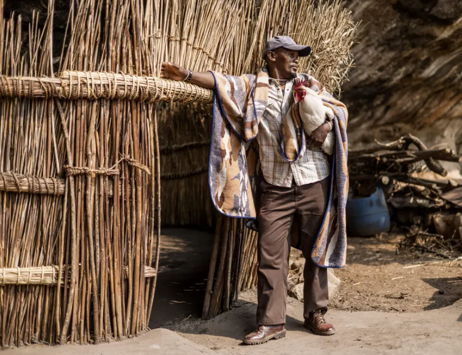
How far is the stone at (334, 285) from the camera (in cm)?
402.0
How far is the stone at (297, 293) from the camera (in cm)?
366.0
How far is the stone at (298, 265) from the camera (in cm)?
412.5
